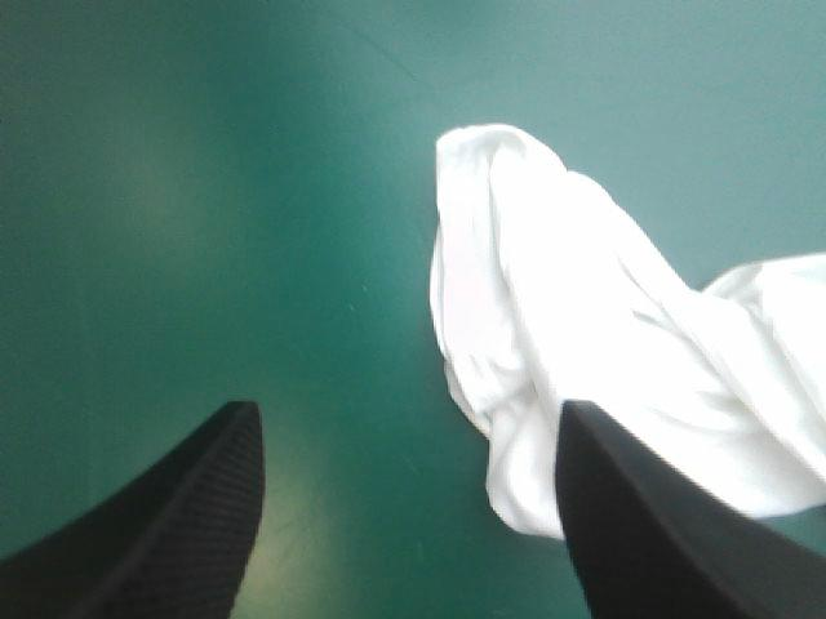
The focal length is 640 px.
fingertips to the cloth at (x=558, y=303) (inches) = 9
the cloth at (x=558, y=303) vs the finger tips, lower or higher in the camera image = higher
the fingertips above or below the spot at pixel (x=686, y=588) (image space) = above
